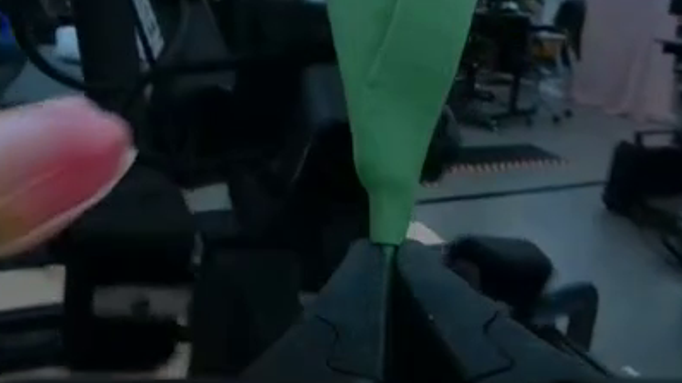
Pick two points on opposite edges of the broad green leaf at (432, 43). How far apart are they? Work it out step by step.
Physical size ≈ 1.5 cm
Endpoints: (388, 29), (460, 53)
Size in pixels = √((460 - 388)² + (53 - 29)²) = 76 px
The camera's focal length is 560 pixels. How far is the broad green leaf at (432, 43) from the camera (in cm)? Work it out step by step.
Depth = focal length × physical size / size in pixels = 560 × 1.5 / 76 = 11.1 cm
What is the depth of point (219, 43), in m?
0.26
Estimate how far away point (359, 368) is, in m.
0.06
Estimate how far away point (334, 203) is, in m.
0.22
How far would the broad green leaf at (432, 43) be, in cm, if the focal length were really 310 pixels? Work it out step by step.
Depth = focal length × physical size / size in pixels = 310 × 1.5 / 76 = 6.1 cm
